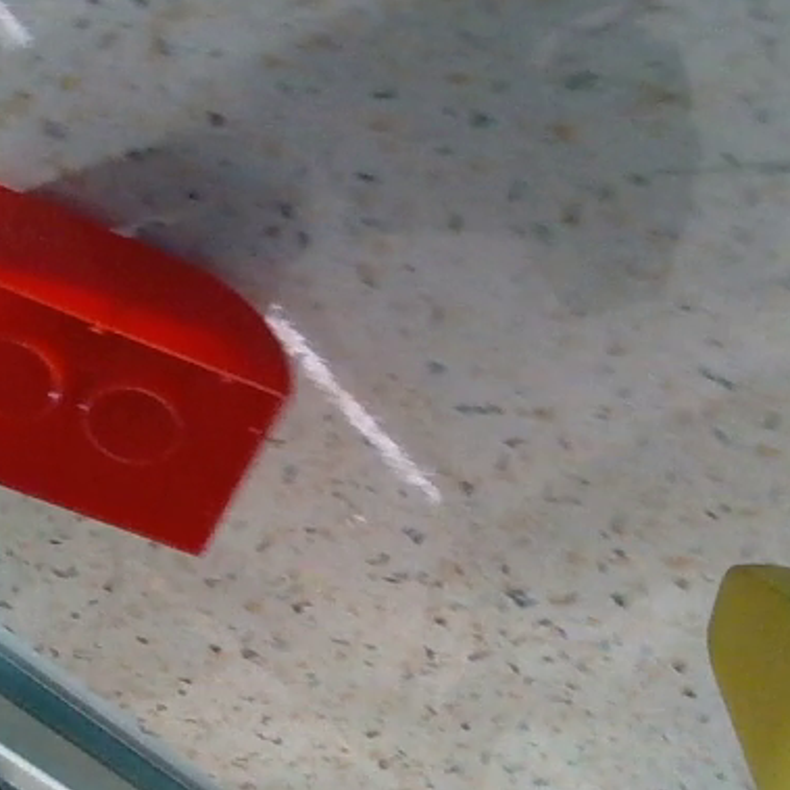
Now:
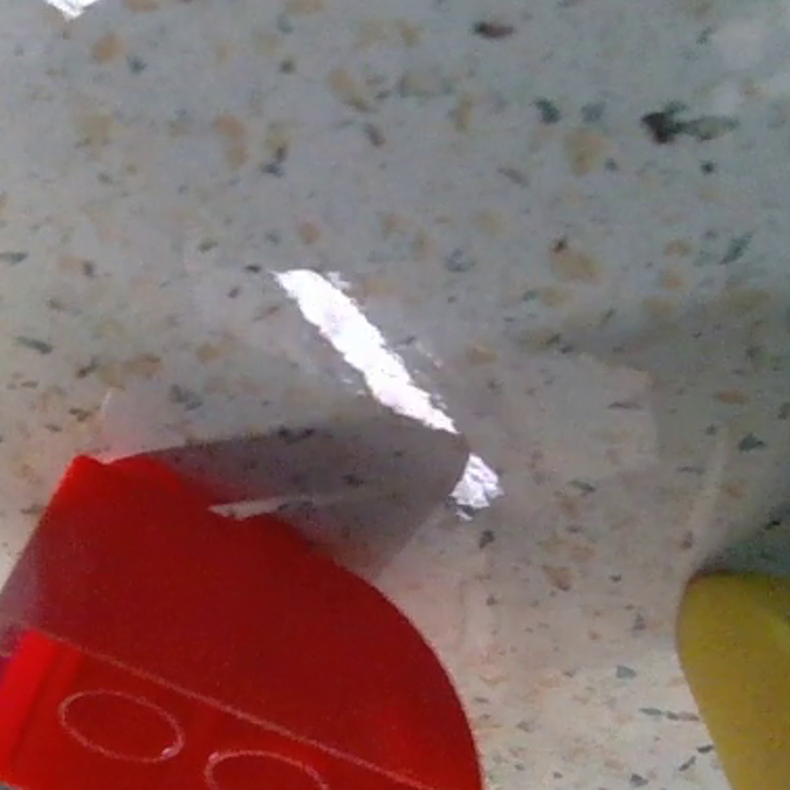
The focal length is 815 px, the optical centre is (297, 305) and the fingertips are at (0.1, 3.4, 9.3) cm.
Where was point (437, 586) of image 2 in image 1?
[273, 295]
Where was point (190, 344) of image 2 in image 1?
[53, 77]
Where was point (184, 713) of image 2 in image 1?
[59, 354]
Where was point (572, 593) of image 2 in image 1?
[380, 289]
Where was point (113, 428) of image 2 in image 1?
[0, 168]
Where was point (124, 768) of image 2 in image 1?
[19, 430]
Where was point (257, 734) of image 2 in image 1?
[116, 362]
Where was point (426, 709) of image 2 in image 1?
[249, 336]
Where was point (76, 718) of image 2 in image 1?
out of view
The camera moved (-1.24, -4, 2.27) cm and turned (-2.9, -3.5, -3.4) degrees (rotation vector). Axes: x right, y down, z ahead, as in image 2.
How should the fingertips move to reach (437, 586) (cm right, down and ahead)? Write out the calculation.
Match in image 1: (273, 295)
Lens distortion: small
Corrected for the turn = (273, 295) rotated by (2.9, 3.5, 3.4) degrees = (325, 254)
Disparity in y = 254 - 586 = -332 px
Pixels from centre = 254 - 305 = -51 px
Depth = (focal length · move down - pixels from centre · move ahead) / disparity = (815 · (-4) - (-51) · 2.27) / (-332) = (-3260 - (-115.77)) / (-332) = -3144.23 / (-332) = 9.5 cm
Right of the camera = (x - centre x) · depth / focal length = (437 - 297) · 9.5 / 815 = 1.6 cm
Down from the camera = (y - centre y) · depth / focal length = (586 - 305) · 9.5 / 815 = 3.3 cm
From the fingertips = (right, down, depth) - fingertips = (1.6, 3.3, 9.5) - (0.1, 3.4, 9.3) = (1.5, -0.1, 0.2) cm
Would closing now pinch that exact spot? yes
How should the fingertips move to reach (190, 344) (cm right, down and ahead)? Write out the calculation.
Match in image 1: (53, 77)
Lens distortion: small
Corrected for the turn = (53, 77) rotated by (2.9, 3.5, 3.4) degrees = (118, 23)
Disparity in y = 23 - 344 = -321 px
Pixels from centre = 23 - 305 = -282 px
Depth = (focal length · move down - pixels from centre · move ahead) / disparity = (815 · (-4) - (-282) · 2.27) / (-321) = (-3260 - (-640.14)) / (-321) = -2619.86 / (-321) = 8.2 cm
Right of the camera = (x - centre x) · depth / focal length = (190 - 297) · 8.2 / 815 = -1.1 cm
Down from the camera = (y - centre y) · depth / focal length = (344 - 305) · 8.2 / 815 = 0.4 cm
From the fingertips = (right, down, depth) - fingertips = (-1.1, 0.4, 8.2) - (0.1, 3.4, 9.3) = (-1.2, -3.0, -1.1) cm
Would closing now pinch that exact spot? no
